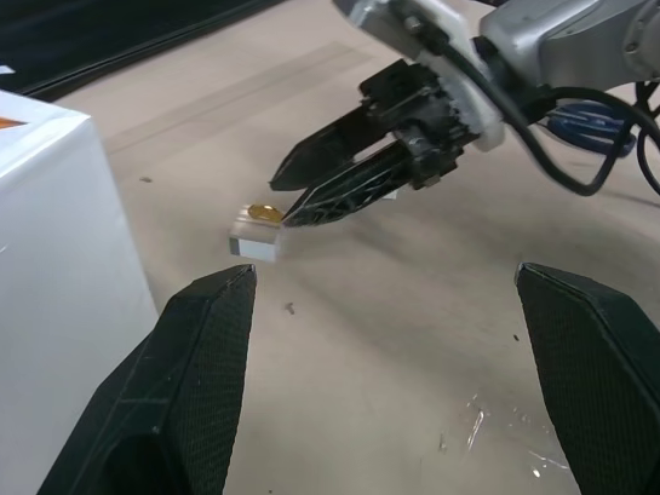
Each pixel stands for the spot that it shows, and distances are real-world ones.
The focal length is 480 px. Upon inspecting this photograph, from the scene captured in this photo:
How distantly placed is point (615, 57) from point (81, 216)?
243 mm

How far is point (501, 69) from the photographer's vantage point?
9.26 inches

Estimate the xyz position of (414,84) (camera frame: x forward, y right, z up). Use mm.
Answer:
(236, 42, 81)

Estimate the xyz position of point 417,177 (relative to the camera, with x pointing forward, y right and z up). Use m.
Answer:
(0.266, 0.049, 0.039)

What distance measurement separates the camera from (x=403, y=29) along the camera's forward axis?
0.209 m

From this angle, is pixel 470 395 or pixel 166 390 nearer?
pixel 166 390

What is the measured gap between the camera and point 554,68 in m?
0.234

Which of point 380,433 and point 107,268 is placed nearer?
point 107,268

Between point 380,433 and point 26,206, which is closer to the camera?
point 26,206

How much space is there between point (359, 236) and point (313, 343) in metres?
0.086

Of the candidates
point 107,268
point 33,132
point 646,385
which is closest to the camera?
point 646,385

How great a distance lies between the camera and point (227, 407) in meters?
0.077

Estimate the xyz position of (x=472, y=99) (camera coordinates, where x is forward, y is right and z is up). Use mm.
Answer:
(228, 69, 71)

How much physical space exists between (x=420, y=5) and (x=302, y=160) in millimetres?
109

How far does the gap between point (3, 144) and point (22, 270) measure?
3.5 centimetres

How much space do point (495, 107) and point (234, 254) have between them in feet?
0.547

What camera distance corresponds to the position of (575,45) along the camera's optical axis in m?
0.223

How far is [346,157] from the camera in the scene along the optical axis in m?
0.282

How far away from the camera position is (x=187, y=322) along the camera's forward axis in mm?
72

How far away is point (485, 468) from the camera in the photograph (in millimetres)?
210

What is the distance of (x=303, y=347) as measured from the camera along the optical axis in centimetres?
24.9

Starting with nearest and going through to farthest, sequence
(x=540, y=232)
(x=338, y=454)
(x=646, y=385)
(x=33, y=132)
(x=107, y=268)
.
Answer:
(x=646, y=385) < (x=33, y=132) < (x=107, y=268) < (x=338, y=454) < (x=540, y=232)

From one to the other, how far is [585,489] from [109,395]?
71 mm
